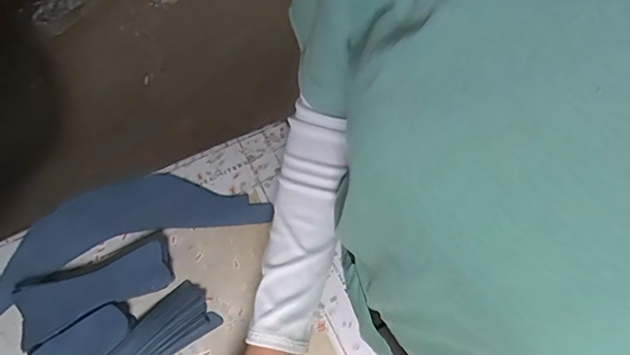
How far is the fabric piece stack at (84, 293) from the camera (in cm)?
49.8
